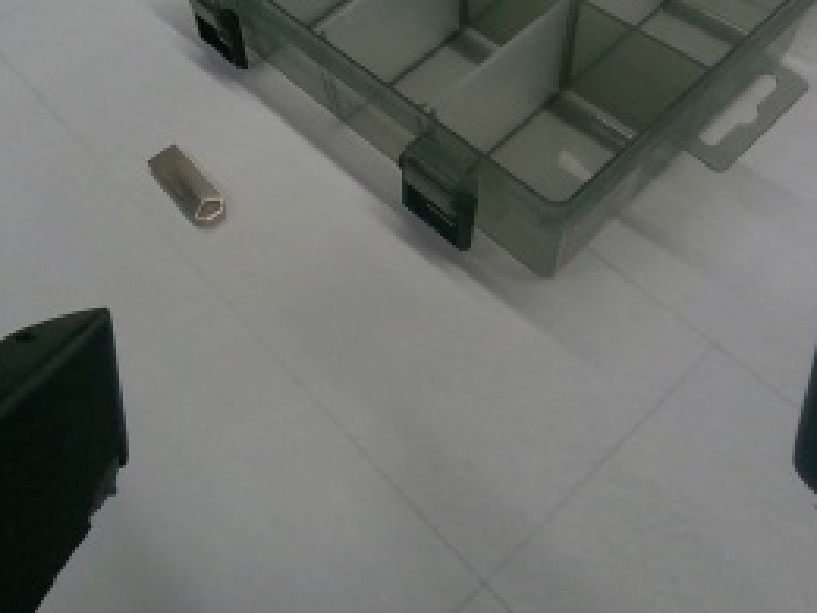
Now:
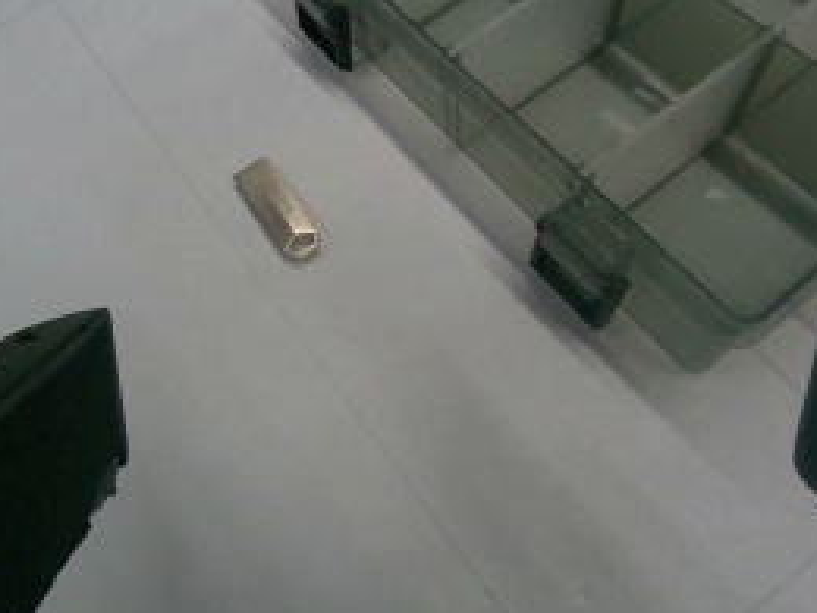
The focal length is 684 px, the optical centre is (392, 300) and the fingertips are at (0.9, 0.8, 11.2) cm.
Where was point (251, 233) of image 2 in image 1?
[166, 208]
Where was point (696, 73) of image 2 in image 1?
[517, 32]
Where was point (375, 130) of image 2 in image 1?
[270, 115]
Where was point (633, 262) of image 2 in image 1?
[478, 181]
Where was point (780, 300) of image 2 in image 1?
[583, 187]
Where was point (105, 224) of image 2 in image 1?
[37, 216]
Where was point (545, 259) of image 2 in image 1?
[414, 196]
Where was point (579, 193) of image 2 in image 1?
[428, 130]
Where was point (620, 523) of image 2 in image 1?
[493, 404]
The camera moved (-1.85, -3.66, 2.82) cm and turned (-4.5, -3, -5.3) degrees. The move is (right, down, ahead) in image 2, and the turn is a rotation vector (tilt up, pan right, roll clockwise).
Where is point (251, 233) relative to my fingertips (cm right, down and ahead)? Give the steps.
Match in image 1: (166, 208)
Lens distortion: small
With the camera's turn undone = (166, 208) rotated by (4.5, 3, 5.3) degrees = (214, 136)
Parallax in y = 136 - 233 = -97 px
Pixels from centre = 136 - 300 = -164 px
Depth = (focal length · move down - pixels from centre · move ahead) / parallax = (684 · (-3.66) - (-164) · 2.82) / (-97) = (-2503.44 - (-462.48)) / (-97) = -2040.96 / (-97) = 21.0 cm
Right of the camera = (x - centre x) · depth / focal length = (251 - 392) · 21.0 / 684 = -4.3 cm
Down from the camera = (y - centre y) · depth / focal length = (233 - 300) · 21.0 / 684 = -2.1 cm
From the fingertips = (right, down, depth) - fingertips = (-4.3, -2.1, 21.0) - (0.9, 0.8, 11.2) = (-5.2, -2.9, 9.8) cm
Would the fingertips close on that exact spot? no
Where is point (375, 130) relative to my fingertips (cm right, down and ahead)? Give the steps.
Match in image 1: (270, 115)
Lens distortion: small
With the camera's turn undone = (270, 115) rotated by (4.5, 3, 5.3) degrees = (324, 49)
Parallax in y = 49 - 130 = -81 px
Pixels from centre = 49 - 300 = -251 px
Depth = (focal length · move down - pixels from centre · move ahead) / parallax = (684 · (-3.66) - (-251) · 2.82) / (-81) = (-2503.44 - (-707.82)) / (-81) = -1795.62 / (-81) = 22.2 cm
Right of the camera = (x - centre x) · depth / focal length = (375 - 392) · 22.2 / 684 = -0.6 cm
Down from the camera = (y - centre y) · depth / focal length = (130 - 300) · 22.2 / 684 = -5.5 cm
From the fingertips = (right, down, depth) - fingertips = (-0.6, -5.5, 22.2) - (0.9, 0.8, 11.2) = (-1.5, -6.3, 11.0) cm
Would the fingertips close on that exact spot? no
